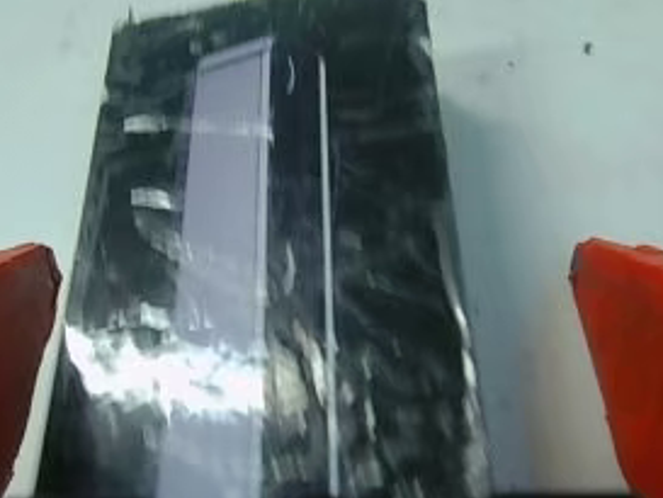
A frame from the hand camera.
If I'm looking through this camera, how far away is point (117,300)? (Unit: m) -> around 0.105 metres
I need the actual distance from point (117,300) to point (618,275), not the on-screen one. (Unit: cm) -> around 7.0 centimetres
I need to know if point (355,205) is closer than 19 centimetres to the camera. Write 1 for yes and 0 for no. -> 1
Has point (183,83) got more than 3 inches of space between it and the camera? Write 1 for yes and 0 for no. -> 1
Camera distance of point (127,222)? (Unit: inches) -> around 4.5 inches
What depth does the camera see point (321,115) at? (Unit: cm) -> around 11.8 centimetres
